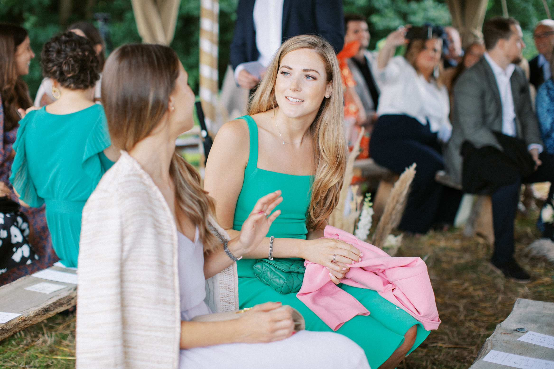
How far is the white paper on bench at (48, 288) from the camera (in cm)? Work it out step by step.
Endpoints: (24, 288), (66, 286)
Real size ≈ 20.6 cm
Apparent size = sqrt((66 - 24)^2 + (288 - 286)^2) = 42 px
Focal length ≈ 440 px
Depth = focal length * real size / apparent size = 440 * 20.6 / 42 = 215.8 cm
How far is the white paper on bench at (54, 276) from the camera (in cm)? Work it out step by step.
Endpoints: (31, 274), (77, 283)
Real size ≈ 24.5 cm
Apparent size = sqrt((77 - 31)^2 + (283 - 274)^2) = 47 px
Depth = focal length * real size / apparent size = 440 * 24.5 / 47 = 229.4 cm
